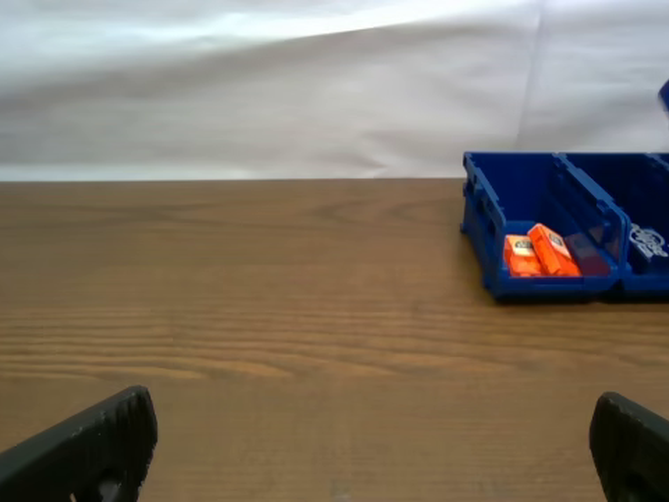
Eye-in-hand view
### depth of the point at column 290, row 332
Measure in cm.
36.1 cm

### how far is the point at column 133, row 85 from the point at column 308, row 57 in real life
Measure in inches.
8.5 in

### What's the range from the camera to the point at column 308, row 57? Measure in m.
0.532 m

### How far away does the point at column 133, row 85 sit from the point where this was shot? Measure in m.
0.560 m

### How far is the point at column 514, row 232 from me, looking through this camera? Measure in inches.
18.5 in

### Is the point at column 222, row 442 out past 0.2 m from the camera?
yes

